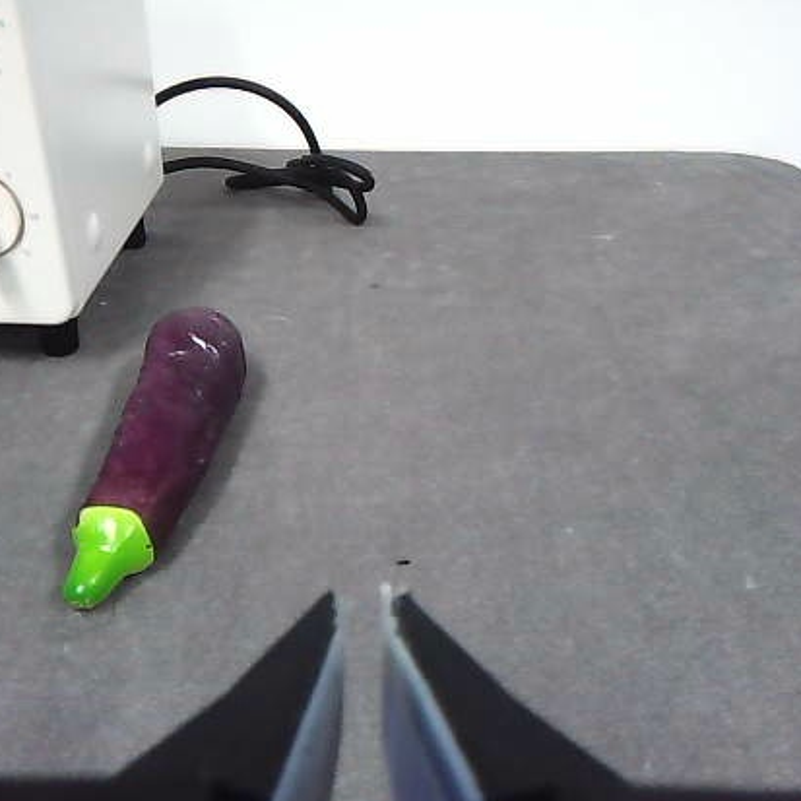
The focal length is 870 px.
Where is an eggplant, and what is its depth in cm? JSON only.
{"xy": [189, 388], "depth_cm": 34.0}
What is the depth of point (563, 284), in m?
0.525
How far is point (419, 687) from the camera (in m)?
0.096
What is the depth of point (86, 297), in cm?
41.1
